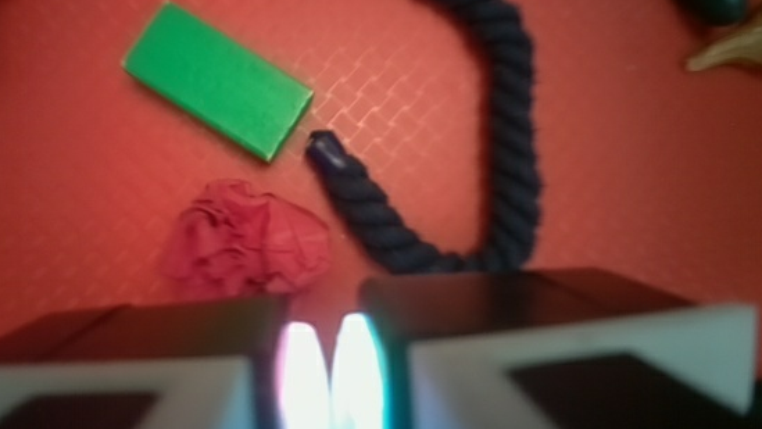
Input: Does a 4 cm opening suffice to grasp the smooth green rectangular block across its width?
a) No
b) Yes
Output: b
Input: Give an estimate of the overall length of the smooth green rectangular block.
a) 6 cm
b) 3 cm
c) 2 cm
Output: a
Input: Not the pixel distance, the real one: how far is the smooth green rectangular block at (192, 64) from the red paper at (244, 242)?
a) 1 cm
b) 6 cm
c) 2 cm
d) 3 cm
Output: b
